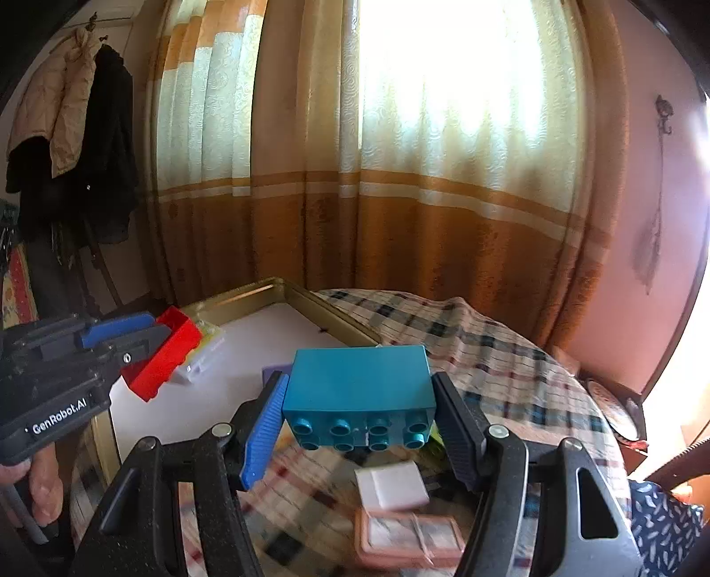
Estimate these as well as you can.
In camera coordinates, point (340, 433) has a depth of 10 centimeters.
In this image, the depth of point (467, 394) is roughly 27 centimeters.
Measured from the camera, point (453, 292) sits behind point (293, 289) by 29 centimeters.
